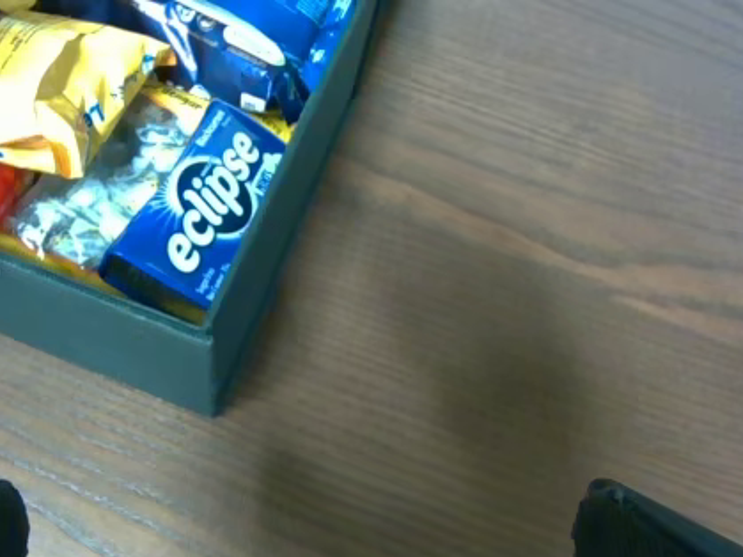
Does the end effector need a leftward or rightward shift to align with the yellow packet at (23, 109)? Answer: I'd say left.
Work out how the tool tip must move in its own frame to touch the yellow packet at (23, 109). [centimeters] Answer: Shift 8.1 centimeters left, 5.7 centimeters up and 10.9 centimeters forward.
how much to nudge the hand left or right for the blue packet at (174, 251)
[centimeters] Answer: Maybe 3.6 centimeters left.
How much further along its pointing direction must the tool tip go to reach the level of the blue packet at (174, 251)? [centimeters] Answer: Around 9.2 centimeters forward.
